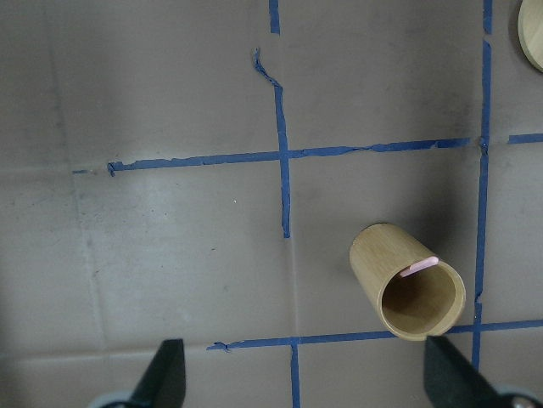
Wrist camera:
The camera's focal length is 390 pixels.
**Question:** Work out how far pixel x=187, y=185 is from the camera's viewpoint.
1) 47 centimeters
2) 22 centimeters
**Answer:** 1) 47 centimeters

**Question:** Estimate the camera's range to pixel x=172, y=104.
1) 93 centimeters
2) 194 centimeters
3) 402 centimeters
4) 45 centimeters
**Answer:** 4) 45 centimeters

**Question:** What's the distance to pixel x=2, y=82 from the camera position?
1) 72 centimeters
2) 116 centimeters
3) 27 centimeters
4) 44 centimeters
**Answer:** 4) 44 centimeters

